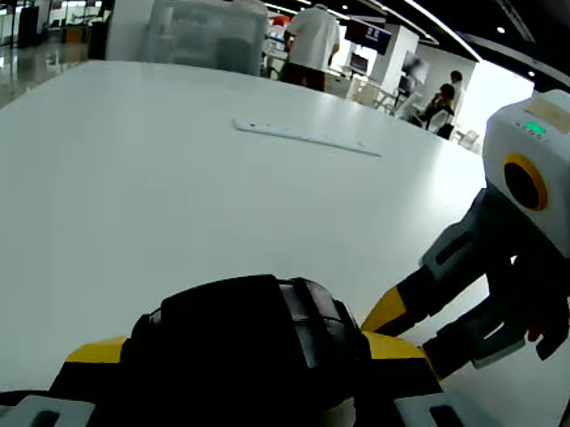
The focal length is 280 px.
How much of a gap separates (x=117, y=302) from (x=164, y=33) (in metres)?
1.089

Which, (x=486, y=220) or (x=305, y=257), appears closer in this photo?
(x=486, y=220)

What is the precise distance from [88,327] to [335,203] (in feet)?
0.875

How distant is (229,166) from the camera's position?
0.305 meters

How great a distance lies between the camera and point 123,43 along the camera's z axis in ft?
11.646

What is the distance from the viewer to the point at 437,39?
486.7 centimetres

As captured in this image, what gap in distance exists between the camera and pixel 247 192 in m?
0.274

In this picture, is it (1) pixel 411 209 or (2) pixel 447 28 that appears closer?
(1) pixel 411 209

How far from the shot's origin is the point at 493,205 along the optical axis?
13.5cm

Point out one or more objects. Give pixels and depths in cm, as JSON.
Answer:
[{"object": "black tape measure", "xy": [246, 355], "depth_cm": 6.3}]

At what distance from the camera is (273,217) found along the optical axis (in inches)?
9.94

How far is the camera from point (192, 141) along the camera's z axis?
330 mm

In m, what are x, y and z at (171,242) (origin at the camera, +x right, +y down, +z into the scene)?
(-0.082, 0.021, 0.189)

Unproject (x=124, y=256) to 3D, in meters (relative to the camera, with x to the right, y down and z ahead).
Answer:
(-0.107, 0.030, 0.164)

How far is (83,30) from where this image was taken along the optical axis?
333.5 centimetres

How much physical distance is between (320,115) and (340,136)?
137mm

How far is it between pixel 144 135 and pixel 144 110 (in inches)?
4.05

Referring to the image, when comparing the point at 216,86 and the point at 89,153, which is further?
the point at 216,86
